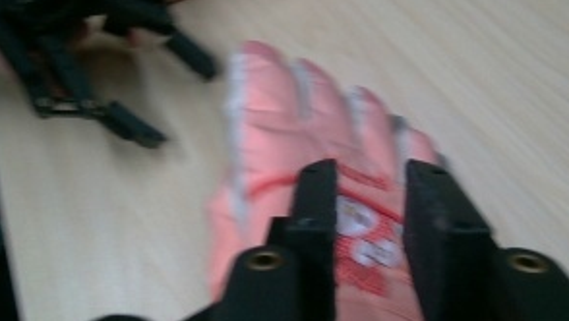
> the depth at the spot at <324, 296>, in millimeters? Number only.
75
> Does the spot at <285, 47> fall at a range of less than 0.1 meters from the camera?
no
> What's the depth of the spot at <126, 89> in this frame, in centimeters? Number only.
32.9
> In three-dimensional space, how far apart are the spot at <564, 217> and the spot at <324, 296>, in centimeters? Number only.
21.2
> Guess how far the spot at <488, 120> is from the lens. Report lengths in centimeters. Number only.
26.3
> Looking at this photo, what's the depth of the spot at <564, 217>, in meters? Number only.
0.223
